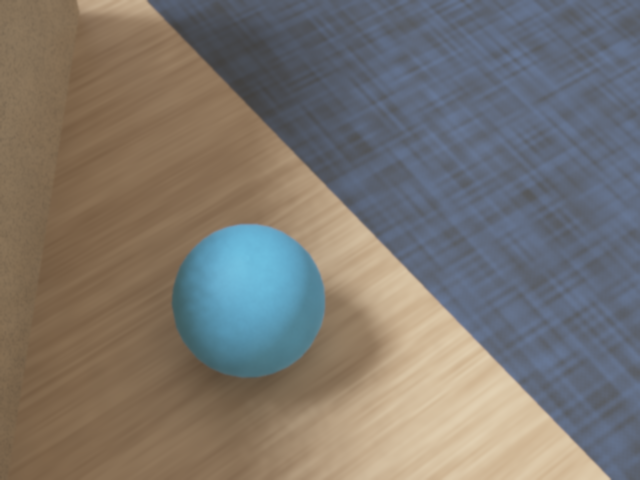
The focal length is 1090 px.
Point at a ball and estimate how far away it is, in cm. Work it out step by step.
Location: (248, 300)
Opposite edges: (172, 300), (324, 300)
Apparent span = 324 − 172 = 152 px
Actual span ≈ 5.5 cm
Distance from the camera = focal length × actual span / apparent span = 1090 × 5.5 / 152 = 39.4 cm
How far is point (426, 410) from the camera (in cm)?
41.2
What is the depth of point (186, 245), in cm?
45.4
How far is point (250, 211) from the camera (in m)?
0.464
